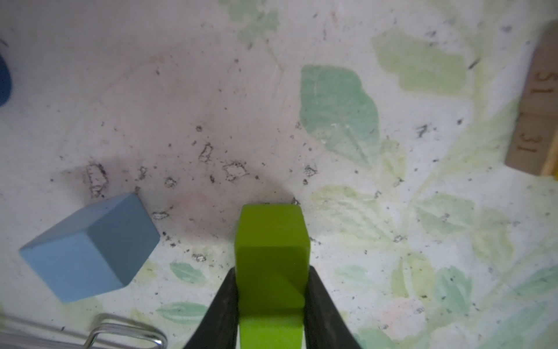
> Depth estimate for the green bar at pixel <272, 256>, please. No need to be exact. Tell me briefly.
Roughly 0.08 m from the viewpoint.
> For the surface at <353, 253> and the light blue cube at pixel <90, 247>, whose distance to the camera is larger? Tell me briefly.
The surface at <353, 253> is the farther one.
> The light blue cube at pixel <90, 247> and the green bar at pixel <272, 256>: distance? No need to be exact. Tell me briefly.
That's roughly 0.07 m.
> Find the distance between the surface at <148, 42> and the surface at <353, 253>. No need to be exact. Tell me briefly.
0.14 m or so.
> Which is farther away in this picture, the surface at <498, 239> or the surface at <254, 115>? Tell me briefly.
The surface at <498, 239> is the farther one.
> distance camera the surface at <274, 314>
No need to be exact. Tell me briefly.
About 0.08 m.
> the depth at the surface at <346, 70>? No need to be exact. Tell me briefly.
0.08 m from the camera.
